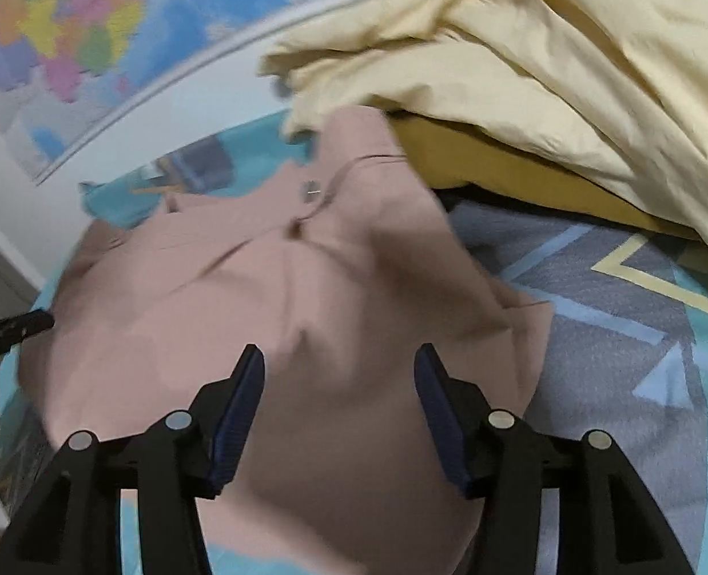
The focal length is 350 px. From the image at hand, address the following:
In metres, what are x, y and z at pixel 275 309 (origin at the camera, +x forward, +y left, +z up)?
(0.186, 0.042, -0.012)

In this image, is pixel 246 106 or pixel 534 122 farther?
pixel 246 106

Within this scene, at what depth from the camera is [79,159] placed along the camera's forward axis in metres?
0.49

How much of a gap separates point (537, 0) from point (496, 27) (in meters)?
0.04

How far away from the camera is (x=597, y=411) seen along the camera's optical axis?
13.1 centimetres

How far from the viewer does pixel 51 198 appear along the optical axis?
61.5 cm

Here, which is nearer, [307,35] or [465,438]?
[465,438]

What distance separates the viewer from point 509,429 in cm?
7.3

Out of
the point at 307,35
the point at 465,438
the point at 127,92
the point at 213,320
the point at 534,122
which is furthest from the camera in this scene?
the point at 127,92

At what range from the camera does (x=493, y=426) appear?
74 mm

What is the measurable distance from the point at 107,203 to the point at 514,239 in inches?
27.02

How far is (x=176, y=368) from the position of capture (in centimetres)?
18.4

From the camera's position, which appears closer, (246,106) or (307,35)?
(307,35)

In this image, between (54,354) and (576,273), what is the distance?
413 millimetres

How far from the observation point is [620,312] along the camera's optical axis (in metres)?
0.15

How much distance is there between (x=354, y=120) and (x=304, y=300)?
11.1 cm

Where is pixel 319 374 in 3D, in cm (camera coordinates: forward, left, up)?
(15.4, 1.5, -3.9)

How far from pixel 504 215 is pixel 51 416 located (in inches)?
14.42

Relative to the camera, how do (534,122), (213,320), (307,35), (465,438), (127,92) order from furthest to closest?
(127,92) → (307,35) → (213,320) → (534,122) → (465,438)

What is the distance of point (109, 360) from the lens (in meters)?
0.20

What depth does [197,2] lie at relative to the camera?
259mm

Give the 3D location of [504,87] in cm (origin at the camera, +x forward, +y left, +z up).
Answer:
(16.0, -8.6, 11.0)

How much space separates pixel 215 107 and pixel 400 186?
0.33 meters
